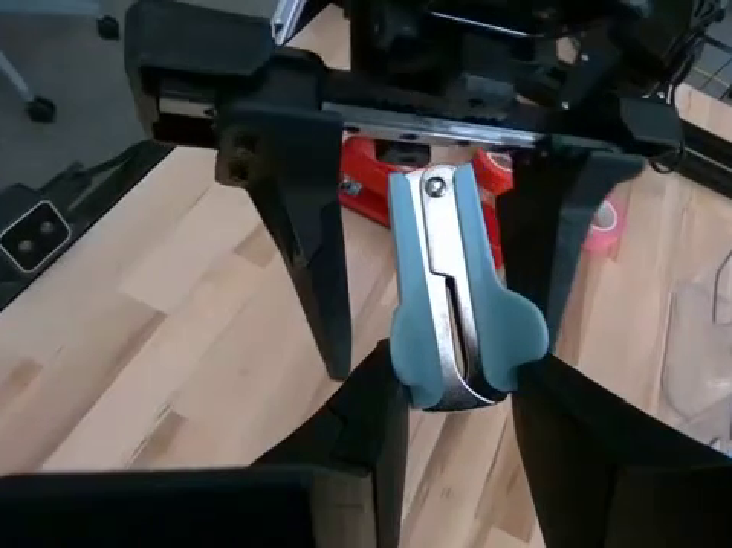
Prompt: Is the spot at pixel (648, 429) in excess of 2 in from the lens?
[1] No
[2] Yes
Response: 2

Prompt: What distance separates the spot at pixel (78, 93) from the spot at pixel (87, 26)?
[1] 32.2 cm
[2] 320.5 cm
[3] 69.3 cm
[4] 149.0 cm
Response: 1

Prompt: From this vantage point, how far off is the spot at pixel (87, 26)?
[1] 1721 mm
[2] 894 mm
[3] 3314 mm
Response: 1

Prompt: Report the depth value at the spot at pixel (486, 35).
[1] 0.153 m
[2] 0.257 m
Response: 1

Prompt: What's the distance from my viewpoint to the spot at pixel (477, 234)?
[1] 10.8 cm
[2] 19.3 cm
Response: 1

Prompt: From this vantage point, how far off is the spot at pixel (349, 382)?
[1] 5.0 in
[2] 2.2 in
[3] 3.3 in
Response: 3

